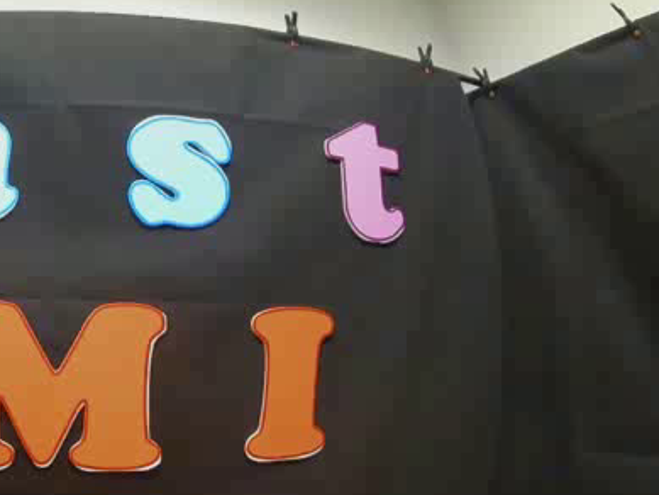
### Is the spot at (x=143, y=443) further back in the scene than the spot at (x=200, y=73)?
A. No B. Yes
A.

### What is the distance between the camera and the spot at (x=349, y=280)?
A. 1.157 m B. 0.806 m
A.

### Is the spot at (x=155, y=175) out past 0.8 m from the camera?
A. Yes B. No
A.

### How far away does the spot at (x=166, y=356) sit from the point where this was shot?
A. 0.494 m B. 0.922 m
B.

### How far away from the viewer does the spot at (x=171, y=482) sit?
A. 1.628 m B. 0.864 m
B.

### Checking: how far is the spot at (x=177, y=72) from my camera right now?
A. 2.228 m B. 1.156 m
B.

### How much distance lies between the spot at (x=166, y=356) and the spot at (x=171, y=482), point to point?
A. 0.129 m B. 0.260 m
B.

